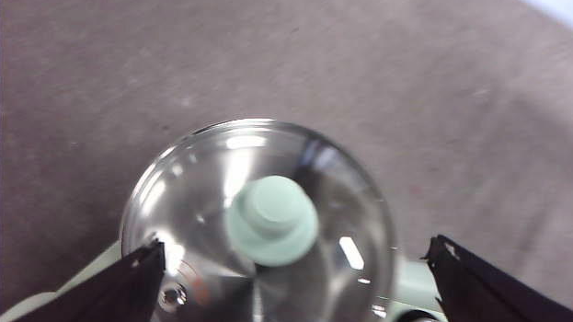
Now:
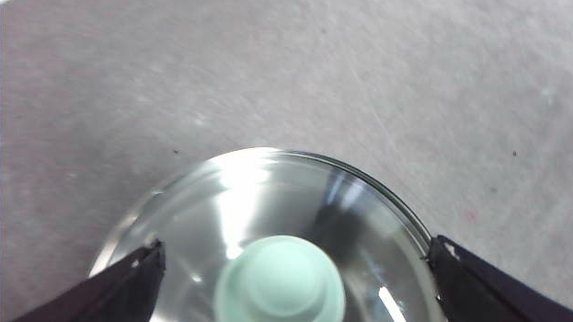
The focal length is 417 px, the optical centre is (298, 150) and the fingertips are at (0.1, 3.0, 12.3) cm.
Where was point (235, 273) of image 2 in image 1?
[242, 199]
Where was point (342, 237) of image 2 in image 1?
[313, 191]
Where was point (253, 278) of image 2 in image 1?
[256, 199]
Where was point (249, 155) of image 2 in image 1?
[244, 123]
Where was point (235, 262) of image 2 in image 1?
[241, 192]
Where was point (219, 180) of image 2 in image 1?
[217, 142]
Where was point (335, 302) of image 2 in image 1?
[311, 222]
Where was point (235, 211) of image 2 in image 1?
[231, 169]
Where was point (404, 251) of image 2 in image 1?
[363, 208]
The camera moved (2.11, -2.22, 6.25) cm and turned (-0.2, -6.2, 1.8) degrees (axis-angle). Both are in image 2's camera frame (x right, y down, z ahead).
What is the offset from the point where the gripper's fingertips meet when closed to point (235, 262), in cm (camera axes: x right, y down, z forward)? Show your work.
Match in image 1: (241, 192)
Lens distortion: small
Without the rotation = (241, 192) rotated by (0.2, 6.2, -1.8) degrees = (288, 191)
Disparity in y = 191 − 262 = -71 px
Pixels from centre = 191 − 150 = 41 px
Depth = (focal length × move down − pixels from centre × move ahead) ÷ disparity = (417 × (-2.22) − 41 × 6.25) ÷ (-71) = (-925.74 − 256.25) ÷ (-71) = -1181.99 ÷ (-71) = 16.6 cm
Right of the camera = (x − centre x) × depth ÷ focal length = (235 − 298) × 16.6 ÷ 417 = -2.5 cm
Down from the camera = (y − centre y) × depth ÷ focal length = (262 − 150) × 16.6 ÷ 417 = 4.5 cm
Offset = (right, down, depth) − fingertips = (-2.5, 4.5, 16.6) − (0.1, 3.0, 12.3) = (-2.6, 1.5, 4.3) cm
Is that point where the fingertips would close? no
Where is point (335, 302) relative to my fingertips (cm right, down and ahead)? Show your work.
Match in image 1: (311, 222)
Lens distortion: small
Without the rotation = (311, 222) rotated by (0.2, 6.2, -1.8) degrees = (359, 220)
Disparity in y = 220 − 302 = -82 px
Pixels from centre = 220 − 150 = 70 px
Depth = (focal length × move down − pixels from centre × move ahead) ÷ disparity = (417 × (-2.22) − 70 × 6.25) ÷ (-82) = (-925.74 − 437.5) ÷ (-82) = -1363.24 ÷ (-82) = 16.6 cm
Right of the camera = (x − centre x) × depth ÷ focal length = (335 − 298) × 16.6 ÷ 417 = 1.5 cm
Down from the camera = (y − centre y) × depth ÷ focal length = (302 − 150) × 16.6 ÷ 417 = 6.1 cm
Offset = (right, down, depth) − fingertips = (1.5, 6.1, 16.6) − (0.1, 3.0, 12.3) = (1.4, 3.1, 4.3) cm
Is that point where the fingertips would close? no
